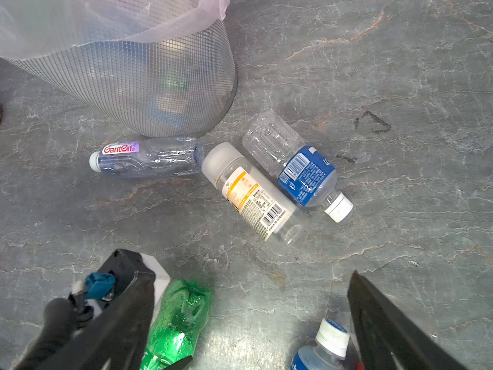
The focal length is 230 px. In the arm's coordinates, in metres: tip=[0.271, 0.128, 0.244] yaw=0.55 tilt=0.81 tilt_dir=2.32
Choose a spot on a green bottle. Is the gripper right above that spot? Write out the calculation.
Green bottle: pixel (183, 316)
Going straight down, the gripper lands at: (282, 255)
Error right in the image: about -0.119 m
Error up in the image: about -0.063 m
Image right, in the arm's axes = (cos(yaw), sin(yaw)) = (cos(0.55), sin(0.55)) = (0.853, 0.523)
Image up, in the arm's axes = (-sin(yaw), cos(yaw)) = (-0.523, 0.853)
Move = error right * image right + error up * image up = -0.119 * (0.853, 0.523) + (-0.063) * (-0.523, 0.853) = (-0.069, -0.116) m
New position = tip + move = (0.271, 0.128) + (-0.069, -0.116) = (0.202, 0.012) m
Distance to move = sqrt((-0.069)^2 + (-0.116)^2) = 0.135 m
Lined up (within 0.02 m)? 0.135 >= 0.02, so no
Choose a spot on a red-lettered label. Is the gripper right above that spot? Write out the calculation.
Red-lettered label: pixel (126, 146)
Going straight down, the gripper lands at: (282, 255)
Error right in the image: about -0.227 m
Error up in the image: about 0.145 m
Image right, in the arm's axes = (cos(yaw), sin(yaw)) = (cos(0.55), sin(0.55)) = (0.853, 0.523)
Image up, in the arm's axes = (-sin(yaw), cos(yaw)) = (-0.523, 0.853)
Move = error right * image right + error up * image up = -0.227 * (0.853, 0.523) + 0.145 * (-0.523, 0.853) = (-0.269, 0.005) m
New position = tip + move = (0.271, 0.128) + (-0.269, 0.005) = (0.002, 0.133) m
Distance to move = sqrt((-0.269)^2 + 0.005^2) = 0.269 m
Lined up (within 0.02 m)? 0.269 >= 0.02, so no
